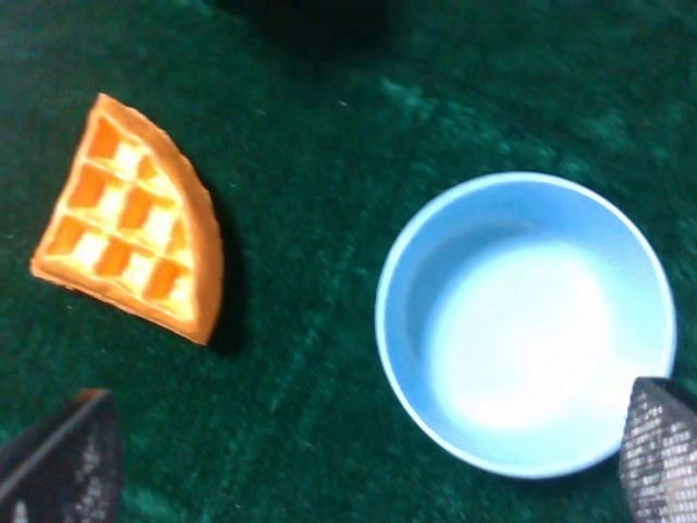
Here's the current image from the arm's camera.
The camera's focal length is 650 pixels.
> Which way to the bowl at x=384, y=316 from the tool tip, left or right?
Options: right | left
right
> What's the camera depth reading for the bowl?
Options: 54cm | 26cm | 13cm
26cm
